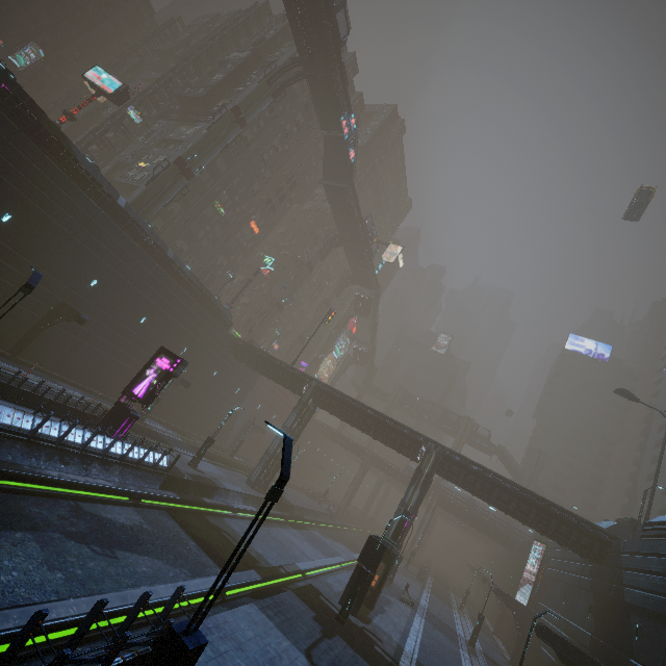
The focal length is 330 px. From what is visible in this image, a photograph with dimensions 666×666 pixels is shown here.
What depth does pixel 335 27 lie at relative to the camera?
116 ft

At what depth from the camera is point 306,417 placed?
36.4 metres

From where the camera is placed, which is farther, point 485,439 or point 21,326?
point 485,439

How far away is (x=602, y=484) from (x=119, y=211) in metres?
98.3

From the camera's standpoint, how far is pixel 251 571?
1602cm

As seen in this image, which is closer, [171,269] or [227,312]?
[171,269]

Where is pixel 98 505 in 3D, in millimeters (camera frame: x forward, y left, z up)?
(14695, 10356, -7600)

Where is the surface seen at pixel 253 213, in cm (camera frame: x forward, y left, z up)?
(4972, 1189, 1779)

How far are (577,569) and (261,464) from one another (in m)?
28.0

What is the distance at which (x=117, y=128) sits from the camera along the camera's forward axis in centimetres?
4581

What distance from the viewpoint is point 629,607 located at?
18688 millimetres

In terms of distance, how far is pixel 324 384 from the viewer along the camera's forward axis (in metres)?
35.0

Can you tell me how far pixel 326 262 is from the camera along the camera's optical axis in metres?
72.1

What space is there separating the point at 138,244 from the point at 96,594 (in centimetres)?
2719

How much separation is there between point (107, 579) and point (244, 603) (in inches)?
240

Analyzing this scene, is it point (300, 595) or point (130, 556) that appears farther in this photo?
point (300, 595)

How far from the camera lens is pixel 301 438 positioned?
67000 millimetres

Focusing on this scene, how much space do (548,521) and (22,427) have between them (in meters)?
32.2

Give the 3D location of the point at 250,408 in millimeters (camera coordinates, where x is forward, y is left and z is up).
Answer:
(49656, 12336, -11250)

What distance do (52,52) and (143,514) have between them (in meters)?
84.1

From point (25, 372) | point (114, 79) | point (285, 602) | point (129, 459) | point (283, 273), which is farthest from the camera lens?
point (283, 273)

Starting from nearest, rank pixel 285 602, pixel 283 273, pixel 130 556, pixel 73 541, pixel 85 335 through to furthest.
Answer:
pixel 73 541, pixel 130 556, pixel 285 602, pixel 85 335, pixel 283 273

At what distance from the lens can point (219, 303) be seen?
127 ft
